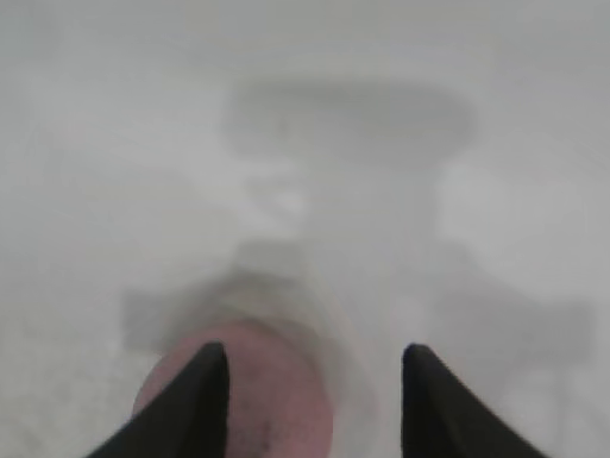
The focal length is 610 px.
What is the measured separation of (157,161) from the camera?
0.203 metres

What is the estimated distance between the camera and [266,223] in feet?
0.661

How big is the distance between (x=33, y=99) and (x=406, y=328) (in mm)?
145

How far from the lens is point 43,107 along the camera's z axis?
8.08 inches

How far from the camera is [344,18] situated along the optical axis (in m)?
0.193

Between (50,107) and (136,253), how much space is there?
0.056 m

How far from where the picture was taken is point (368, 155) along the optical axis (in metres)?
0.197

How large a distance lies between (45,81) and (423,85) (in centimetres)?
12.3

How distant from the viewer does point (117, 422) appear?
215 millimetres

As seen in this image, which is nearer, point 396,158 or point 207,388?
point 207,388

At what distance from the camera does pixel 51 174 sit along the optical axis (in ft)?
0.679

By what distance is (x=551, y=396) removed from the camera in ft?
0.656

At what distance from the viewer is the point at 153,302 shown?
0.682 feet

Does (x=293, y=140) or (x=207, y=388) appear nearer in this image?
(x=207, y=388)

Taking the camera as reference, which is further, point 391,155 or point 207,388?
point 391,155

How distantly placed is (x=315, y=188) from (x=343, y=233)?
0.057ft

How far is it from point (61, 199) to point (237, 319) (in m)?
0.071

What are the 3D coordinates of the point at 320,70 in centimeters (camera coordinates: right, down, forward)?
(0.5, -5.1, 19.6)

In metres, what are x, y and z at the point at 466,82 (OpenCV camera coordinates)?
(0.051, -0.046, 0.192)

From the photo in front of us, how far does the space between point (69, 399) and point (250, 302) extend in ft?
0.239

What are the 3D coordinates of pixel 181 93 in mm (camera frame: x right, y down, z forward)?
(-40, -44, 200)
